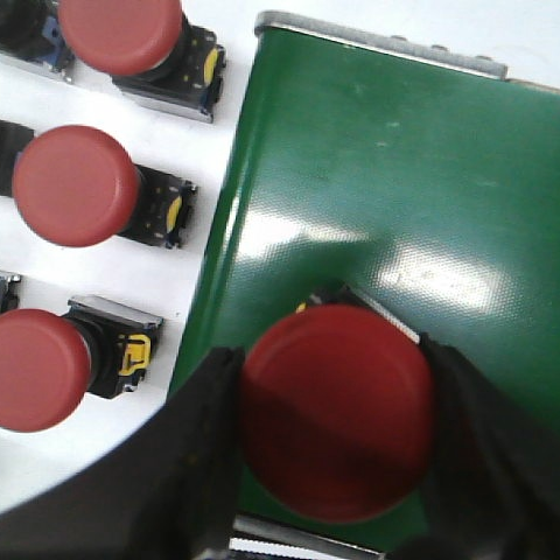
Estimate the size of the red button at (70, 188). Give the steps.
Actual size ≈ 3.7 cm
Edges: (22, 215), (129, 156)
Apparent size = √((129 - 22)² + (215 - 156)²) = 122 px
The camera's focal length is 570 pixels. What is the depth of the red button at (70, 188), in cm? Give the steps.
Distance = focal length · actual size / apparent size = 570 · 3.7 / 122 = 17.3 cm
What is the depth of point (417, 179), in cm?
17.7
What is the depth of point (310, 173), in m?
0.18
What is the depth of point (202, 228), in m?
0.25
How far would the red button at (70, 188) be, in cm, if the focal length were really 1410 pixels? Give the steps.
Distance = focal length · actual size / apparent size = 1410 · 3.7 / 122 = 42.8 cm
